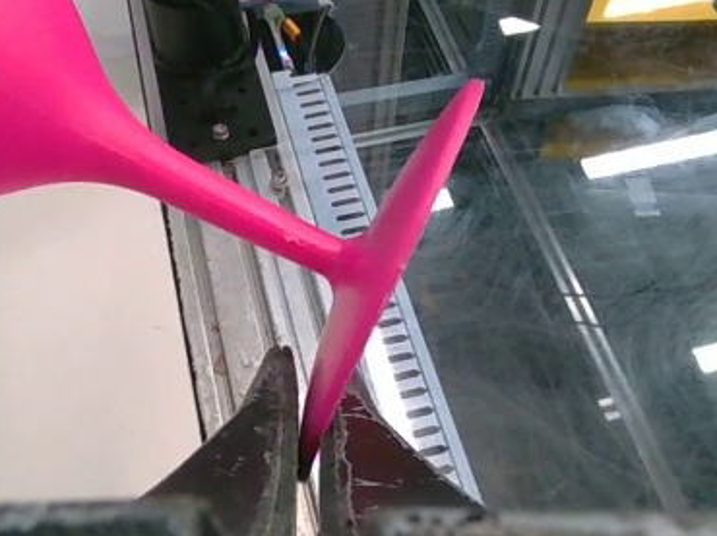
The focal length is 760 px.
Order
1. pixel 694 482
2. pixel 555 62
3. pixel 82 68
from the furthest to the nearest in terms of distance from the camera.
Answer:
pixel 555 62
pixel 694 482
pixel 82 68

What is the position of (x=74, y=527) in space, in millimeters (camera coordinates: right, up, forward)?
(-13, -12, 33)

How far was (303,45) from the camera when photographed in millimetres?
552

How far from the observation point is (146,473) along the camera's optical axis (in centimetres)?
38.1

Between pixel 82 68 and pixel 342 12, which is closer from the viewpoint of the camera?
pixel 82 68

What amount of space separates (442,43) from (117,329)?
1.027 feet

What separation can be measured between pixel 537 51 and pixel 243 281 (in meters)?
0.283

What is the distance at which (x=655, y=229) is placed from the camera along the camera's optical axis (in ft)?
1.550

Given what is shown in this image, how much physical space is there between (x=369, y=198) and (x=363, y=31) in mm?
157

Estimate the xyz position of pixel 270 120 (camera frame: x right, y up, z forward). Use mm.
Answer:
(-59, 98, 503)

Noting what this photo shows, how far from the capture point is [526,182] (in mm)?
489

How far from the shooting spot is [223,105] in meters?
0.508

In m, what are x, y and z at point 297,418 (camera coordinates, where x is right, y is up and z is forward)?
(-0.009, -0.022, 0.108)

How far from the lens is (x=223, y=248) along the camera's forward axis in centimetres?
45.6

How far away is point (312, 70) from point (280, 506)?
49.2cm

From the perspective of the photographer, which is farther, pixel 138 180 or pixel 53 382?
pixel 53 382

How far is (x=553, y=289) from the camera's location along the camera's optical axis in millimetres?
446

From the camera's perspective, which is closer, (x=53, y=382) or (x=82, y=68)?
(x=82, y=68)

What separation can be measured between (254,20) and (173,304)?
0.776ft

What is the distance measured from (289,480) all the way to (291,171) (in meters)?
0.412

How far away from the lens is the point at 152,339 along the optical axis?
42.2cm

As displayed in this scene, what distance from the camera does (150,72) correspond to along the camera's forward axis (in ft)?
1.755

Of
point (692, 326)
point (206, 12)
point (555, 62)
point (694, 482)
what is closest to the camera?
point (694, 482)
